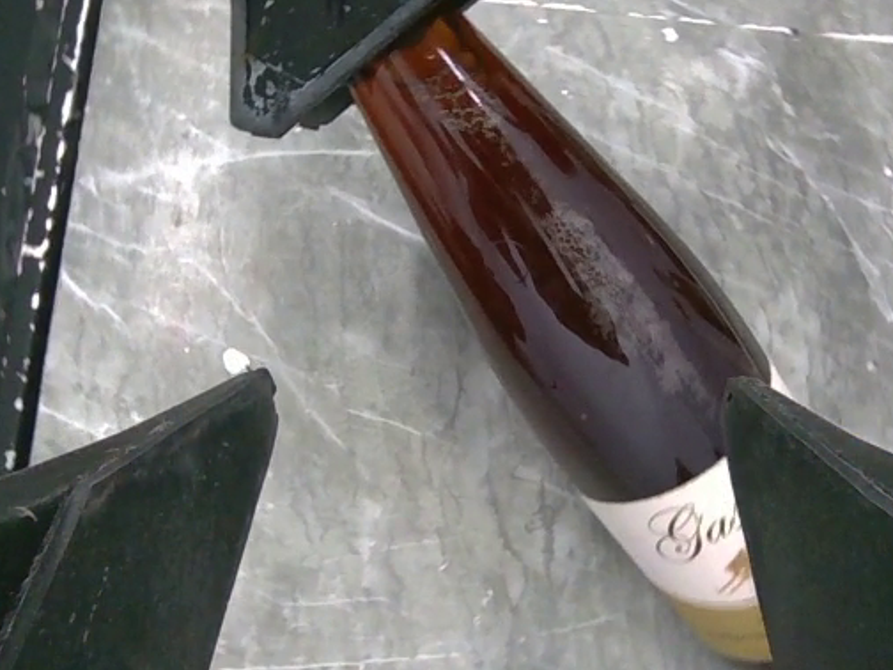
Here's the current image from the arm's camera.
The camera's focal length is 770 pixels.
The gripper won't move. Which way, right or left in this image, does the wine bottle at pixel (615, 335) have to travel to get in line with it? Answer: left
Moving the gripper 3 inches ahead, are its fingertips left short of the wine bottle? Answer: no
